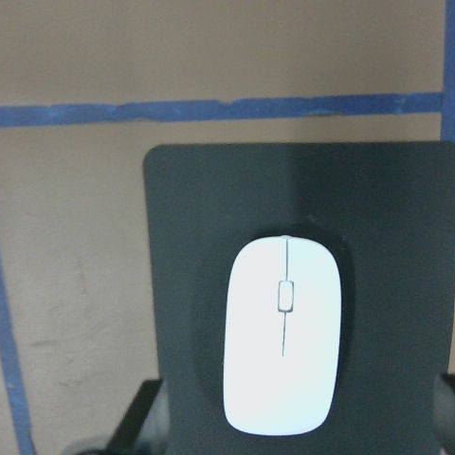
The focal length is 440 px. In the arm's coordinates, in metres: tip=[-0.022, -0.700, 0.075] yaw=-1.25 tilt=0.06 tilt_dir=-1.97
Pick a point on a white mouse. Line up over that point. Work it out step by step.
White mouse: at (283, 313)
Going straight down, the gripper lands at: (284, 326)
Error right in the picture ≈ 0.000 m
Error up in the picture ≈ 0.007 m
Picture right, in the arm's axes = (cos(yaw), sin(yaw)) = (cos(-1.25), sin(-1.25)) = (0.315, -0.949)
Picture up, in the arm's axes = (-sin(yaw), cos(yaw)) = (0.949, 0.315)
Move = error right × picture right + error up × picture up = 0.000 × (0.315, -0.949) + 0.007 × (0.949, 0.315) = (0.007, 0.002) m
Target = tip + move = (-0.022, -0.700) + (0.007, 0.002) = (-0.015, -0.698) m
Length of the move = √(0.007² + 0.002²) = 0.007 m
Lined up before moving (within 0.02 m)? 0.007 < 0.02, so yes
